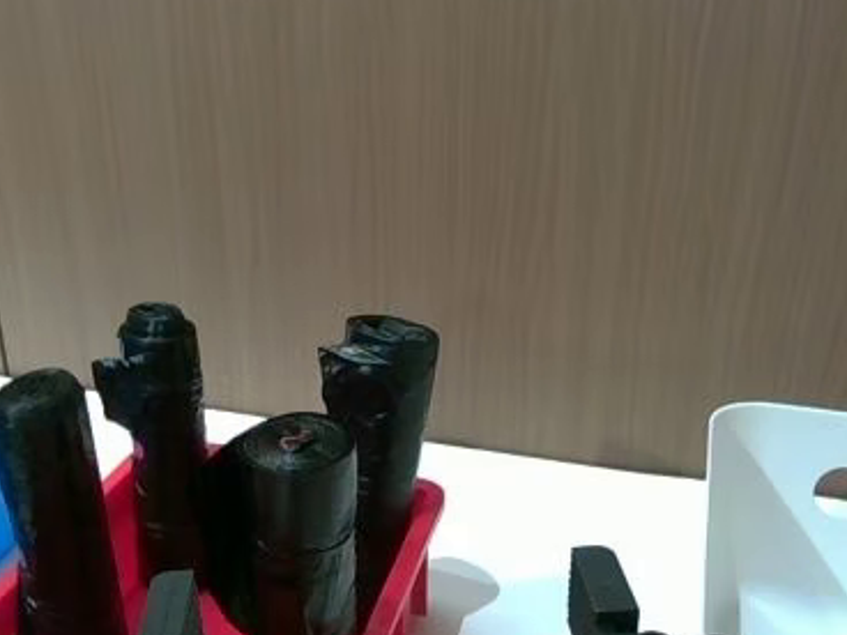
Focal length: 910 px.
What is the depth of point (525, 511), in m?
0.583
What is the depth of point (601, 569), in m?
0.151
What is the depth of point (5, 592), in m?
0.400
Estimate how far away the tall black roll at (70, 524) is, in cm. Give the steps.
Physical size ≈ 3.6 cm
Edges: (14, 533), (103, 520)
Size in pixels = √((103 - 14)² + (533 - 520)²) = 90 px
Depth = focal length × physical size / size in pixels = 910 × 3.6 / 90 = 36.4 cm
